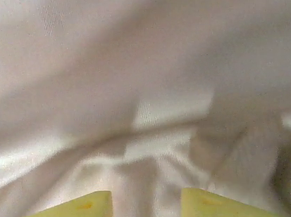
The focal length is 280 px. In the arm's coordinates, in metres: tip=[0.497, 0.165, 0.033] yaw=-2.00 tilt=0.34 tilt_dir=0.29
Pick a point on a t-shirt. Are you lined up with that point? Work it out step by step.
T-shirt: at (94, 35)
Where the gripper would land: (155, 182)
Offset right in the picture ≈ -0.020 m
Offset up in the picture ≈ 0.057 m
Picture right, in the arm's axes = (cos(yaw), sin(yaw)) = (cos(-2.00), sin(-2.00)) = (-0.416, -0.909)
Picture up, in the arm's axes = (-sin(yaw), cos(yaw)) = (0.909, -0.416)
Move = offset right × picture right + offset up × picture up = -0.020 × (-0.416, -0.909) + 0.057 × (0.909, -0.416) = (0.060, -0.006) m
New position = tip + move = (0.497, 0.165) + (0.060, -0.006) = (0.557, 0.159) m
Length of the move = √(0.060² + (-0.006)²) = 0.060 m
Lined up (within 0.02 m)? 0.060 ≥ 0.02, so no
